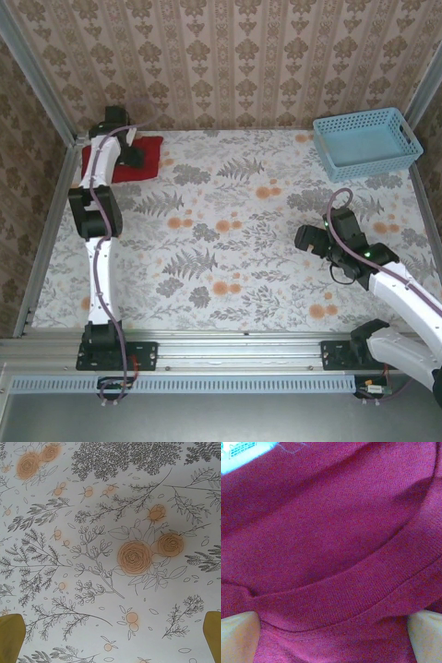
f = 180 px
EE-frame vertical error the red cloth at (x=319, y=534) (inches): up by 1.4
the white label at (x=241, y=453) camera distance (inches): 4.9
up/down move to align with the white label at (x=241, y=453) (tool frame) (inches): up by 3.2
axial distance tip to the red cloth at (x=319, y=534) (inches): 1.2
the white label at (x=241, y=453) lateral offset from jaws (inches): left by 2.5
